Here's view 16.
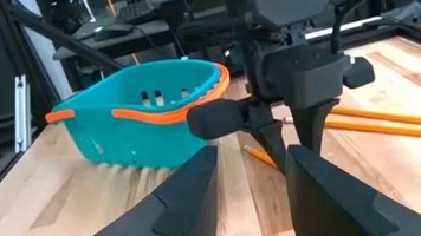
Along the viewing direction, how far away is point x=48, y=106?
771mm
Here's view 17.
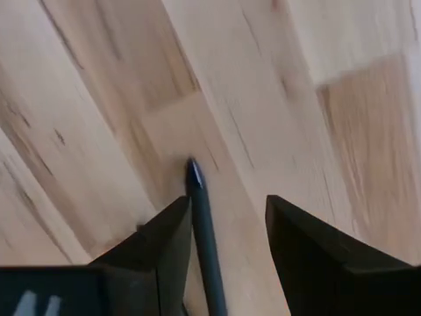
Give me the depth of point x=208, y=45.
117mm
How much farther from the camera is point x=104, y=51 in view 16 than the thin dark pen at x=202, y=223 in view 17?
1007mm
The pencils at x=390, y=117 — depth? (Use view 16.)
481mm
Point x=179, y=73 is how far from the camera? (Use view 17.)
120mm
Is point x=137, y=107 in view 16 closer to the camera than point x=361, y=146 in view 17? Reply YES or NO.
NO
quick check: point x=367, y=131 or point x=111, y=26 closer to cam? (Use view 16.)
Point x=367, y=131
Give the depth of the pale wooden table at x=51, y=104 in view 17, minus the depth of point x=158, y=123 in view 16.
-317mm
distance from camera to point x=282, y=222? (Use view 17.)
88mm
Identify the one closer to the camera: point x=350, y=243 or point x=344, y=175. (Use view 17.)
Point x=350, y=243
